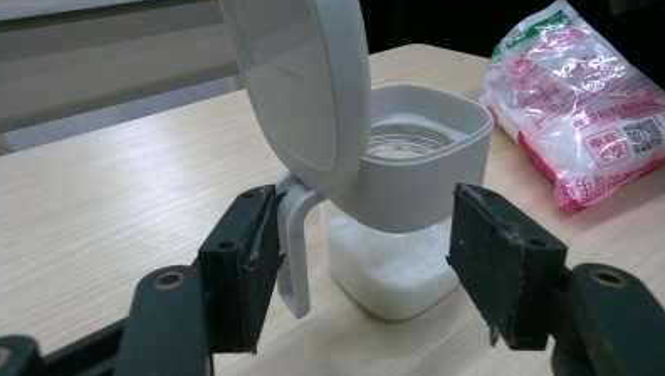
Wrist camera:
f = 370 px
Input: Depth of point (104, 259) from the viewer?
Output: The depth of point (104, 259) is 255 millimeters.
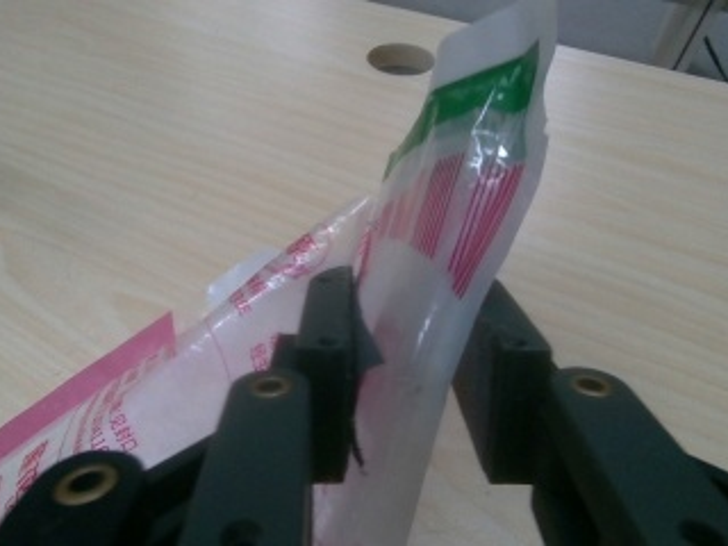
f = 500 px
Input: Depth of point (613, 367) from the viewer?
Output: The depth of point (613, 367) is 197 millimeters.
